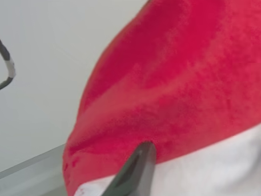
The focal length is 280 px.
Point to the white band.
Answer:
[230,180]

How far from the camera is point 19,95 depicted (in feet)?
2.146

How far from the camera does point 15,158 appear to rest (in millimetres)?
693

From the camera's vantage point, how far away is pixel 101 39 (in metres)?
0.679

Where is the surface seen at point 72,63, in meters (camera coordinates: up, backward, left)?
(0.072, -0.675, 0.119)

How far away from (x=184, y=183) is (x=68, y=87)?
0.602 metres

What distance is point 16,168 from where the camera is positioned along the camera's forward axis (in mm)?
700

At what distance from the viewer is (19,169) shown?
27.58 inches

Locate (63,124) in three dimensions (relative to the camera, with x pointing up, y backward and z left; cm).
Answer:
(-6.2, -70.6, 15.0)

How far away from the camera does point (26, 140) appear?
0.693 meters

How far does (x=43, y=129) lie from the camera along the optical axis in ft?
2.293

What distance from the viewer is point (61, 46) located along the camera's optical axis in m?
0.652
